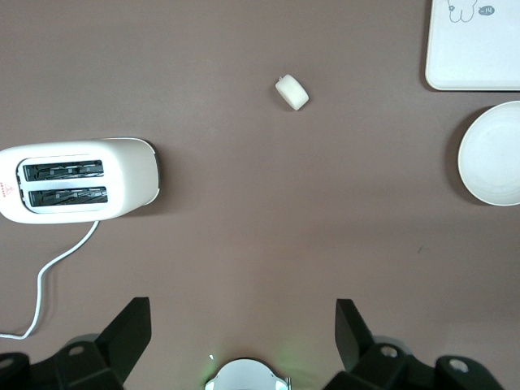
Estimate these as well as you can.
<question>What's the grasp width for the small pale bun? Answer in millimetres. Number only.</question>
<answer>40</answer>
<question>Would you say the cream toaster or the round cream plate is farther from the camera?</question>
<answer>round cream plate</answer>
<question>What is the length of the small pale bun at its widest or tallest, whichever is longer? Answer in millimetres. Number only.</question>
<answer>68</answer>
